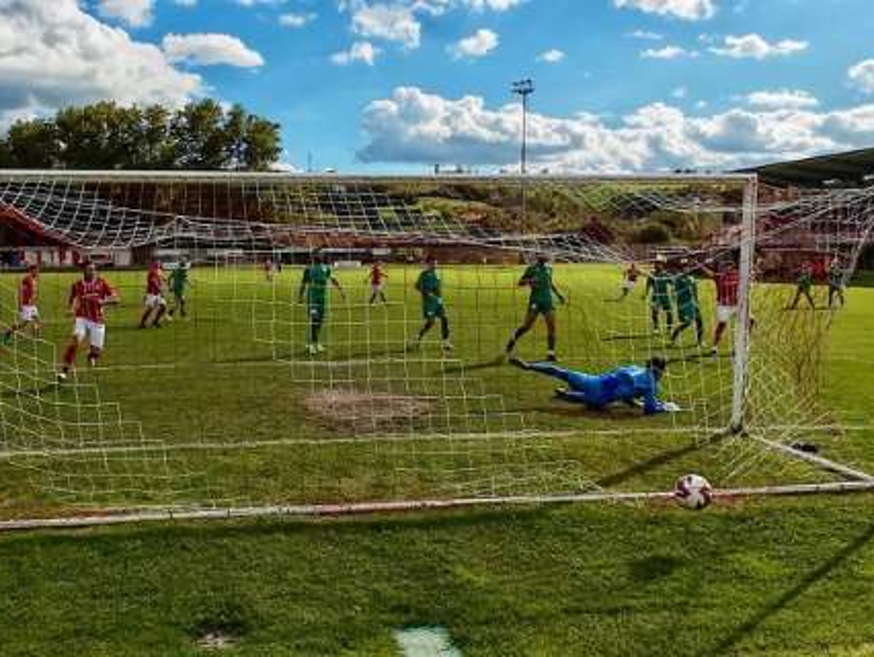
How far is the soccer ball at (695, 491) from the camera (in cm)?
667.6
